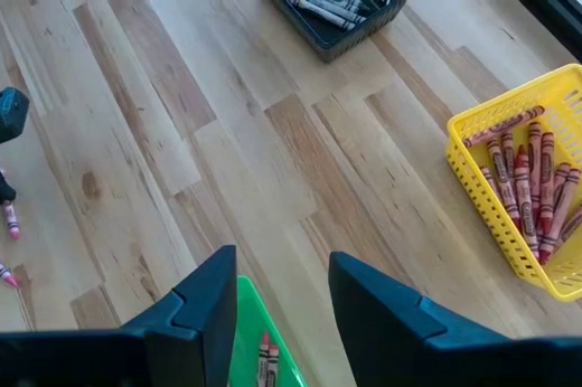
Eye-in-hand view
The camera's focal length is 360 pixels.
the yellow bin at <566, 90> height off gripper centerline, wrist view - up: 4 cm
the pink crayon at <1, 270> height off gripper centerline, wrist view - down: 14 cm
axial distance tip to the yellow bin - 21 cm
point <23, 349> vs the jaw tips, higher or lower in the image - lower
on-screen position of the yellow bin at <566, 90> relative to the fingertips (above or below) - above
